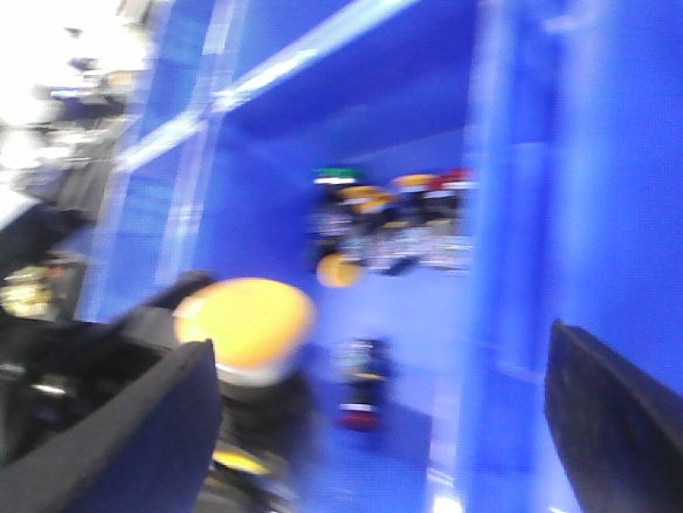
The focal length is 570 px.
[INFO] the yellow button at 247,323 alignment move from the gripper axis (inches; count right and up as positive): (-1.8, -1.2)
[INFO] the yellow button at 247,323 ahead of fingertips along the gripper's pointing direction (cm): 7.3
